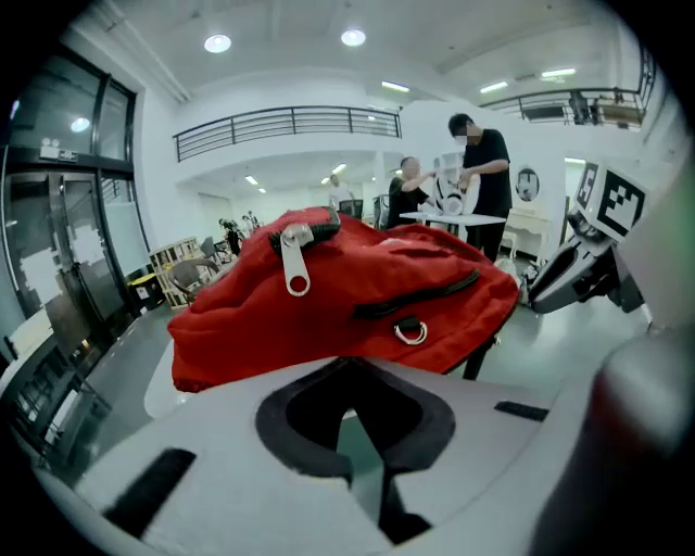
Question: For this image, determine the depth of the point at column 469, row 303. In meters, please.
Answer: 0.160

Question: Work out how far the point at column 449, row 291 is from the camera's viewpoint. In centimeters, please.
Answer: 15.9

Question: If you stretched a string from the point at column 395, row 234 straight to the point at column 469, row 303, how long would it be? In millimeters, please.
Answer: 261

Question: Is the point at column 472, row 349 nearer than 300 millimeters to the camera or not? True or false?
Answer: True.

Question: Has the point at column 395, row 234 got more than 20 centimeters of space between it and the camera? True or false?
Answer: True.

